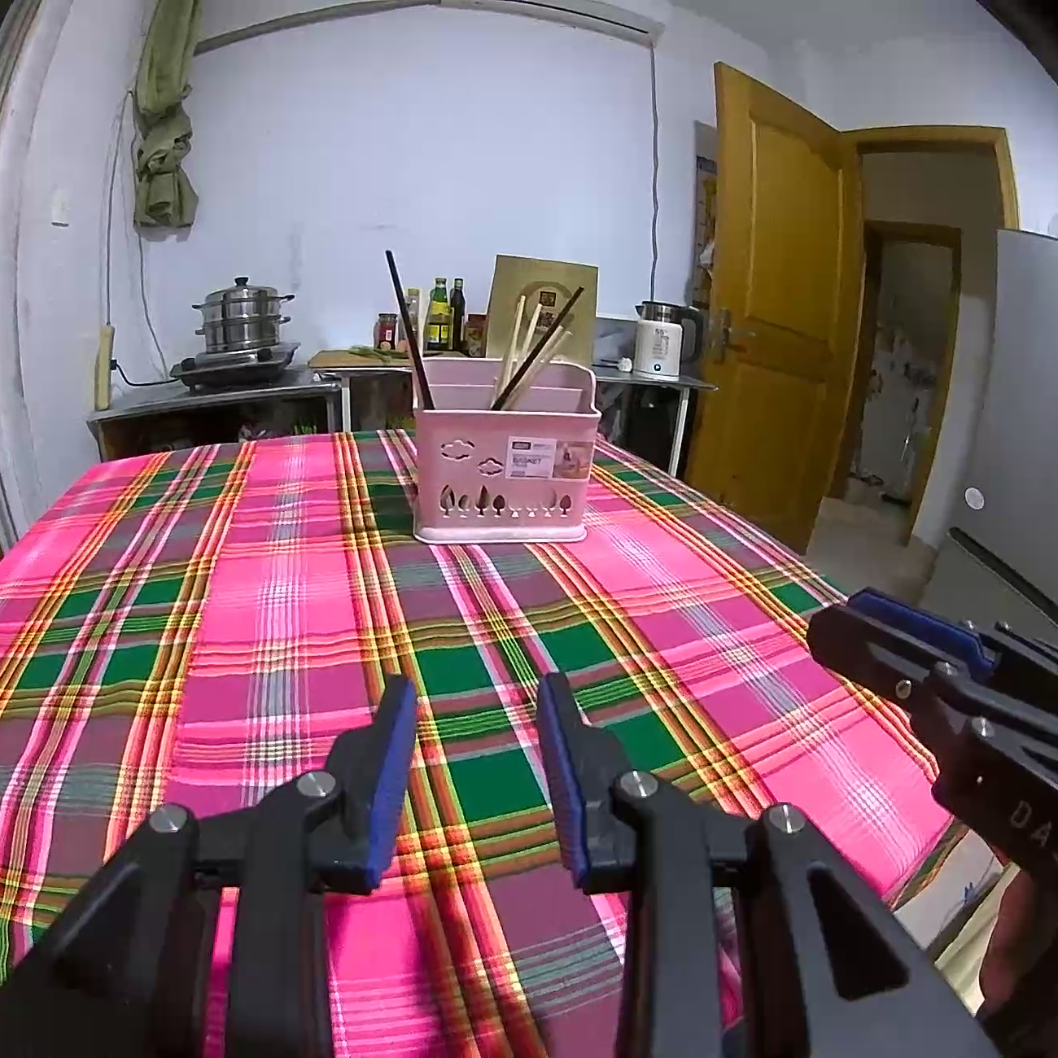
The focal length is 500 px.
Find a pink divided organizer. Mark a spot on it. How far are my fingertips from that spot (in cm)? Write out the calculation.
Where the fingertips would meet: at (472, 689), depth ≈ 13.1 cm
Pink divided organizer: at (496, 475), depth ≈ 38.8 cm
Forward = object depth - fingertip depth = 38.8 - 13.1 = 25.7 cm
Right of the fingertips ≈ 1.8 cm
Down from the fingertips ≈ -10.0 cm
Distance = √(forward² + right² + down²) = √(25.7² + 1.8² + (-10.0)²) = 27.6 cm
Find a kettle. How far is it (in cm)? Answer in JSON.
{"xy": [664, 343], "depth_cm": 128.4}
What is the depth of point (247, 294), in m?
1.148
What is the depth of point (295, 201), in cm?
127.9
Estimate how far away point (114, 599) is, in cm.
30.4
